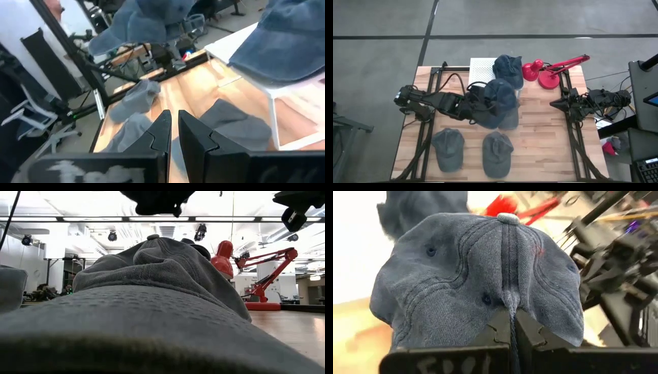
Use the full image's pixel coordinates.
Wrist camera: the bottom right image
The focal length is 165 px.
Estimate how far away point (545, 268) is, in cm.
12.6
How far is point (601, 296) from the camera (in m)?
0.393
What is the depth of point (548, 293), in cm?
11.8
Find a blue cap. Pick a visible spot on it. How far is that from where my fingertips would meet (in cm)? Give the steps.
Where the fingertips would meet: pixel (512, 312), depth: about 11.0 cm
Blue cap: pixel (485, 267), depth: about 10.9 cm
Ahead = object depth - fingertip depth = 10.9 - 11.0 = -0.1 cm
Right of the fingertips: about -1.8 cm
Down from the fingertips: about -2.9 cm
Straight-line distance = sqrt(ahead^2 + right^2 + down^2) = sqrt((-0.1)^2 + (-1.8)^2 + (-2.9)^2) = 3.4 cm
